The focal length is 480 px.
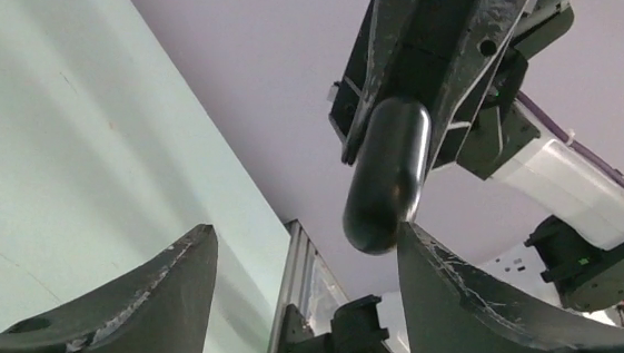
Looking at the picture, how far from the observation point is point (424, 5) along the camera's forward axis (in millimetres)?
246

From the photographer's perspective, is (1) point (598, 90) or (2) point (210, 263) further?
(1) point (598, 90)

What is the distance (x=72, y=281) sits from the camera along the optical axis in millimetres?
381

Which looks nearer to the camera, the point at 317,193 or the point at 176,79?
the point at 176,79

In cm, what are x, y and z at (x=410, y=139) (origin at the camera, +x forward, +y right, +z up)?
(16.8, 3.5, 1.3)

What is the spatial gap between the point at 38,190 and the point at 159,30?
0.433 metres

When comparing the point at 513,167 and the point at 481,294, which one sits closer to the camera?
the point at 481,294

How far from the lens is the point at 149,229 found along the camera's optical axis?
49.9 cm

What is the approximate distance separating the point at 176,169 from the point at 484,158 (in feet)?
1.251

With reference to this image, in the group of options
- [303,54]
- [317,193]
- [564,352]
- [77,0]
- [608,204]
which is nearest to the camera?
[564,352]

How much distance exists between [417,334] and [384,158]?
6.4 cm

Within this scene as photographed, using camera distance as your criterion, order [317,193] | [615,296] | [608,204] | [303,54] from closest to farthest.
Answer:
[608,204], [615,296], [303,54], [317,193]

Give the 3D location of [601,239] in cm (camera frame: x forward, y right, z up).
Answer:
(45.8, 27.9, -6.1)

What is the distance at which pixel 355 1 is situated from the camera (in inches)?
28.13

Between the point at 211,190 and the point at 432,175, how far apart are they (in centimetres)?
39.0

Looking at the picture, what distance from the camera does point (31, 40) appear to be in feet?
1.510

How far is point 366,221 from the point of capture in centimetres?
15.9

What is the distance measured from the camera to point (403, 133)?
16.8cm

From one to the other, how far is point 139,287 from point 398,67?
19.6 centimetres

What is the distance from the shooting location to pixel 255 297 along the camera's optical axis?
63.6cm

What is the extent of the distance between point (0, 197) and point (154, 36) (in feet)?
1.337

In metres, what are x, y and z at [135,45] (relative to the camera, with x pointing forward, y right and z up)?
(0.637, -0.236, 0.175)

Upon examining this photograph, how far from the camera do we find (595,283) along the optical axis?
47.0cm
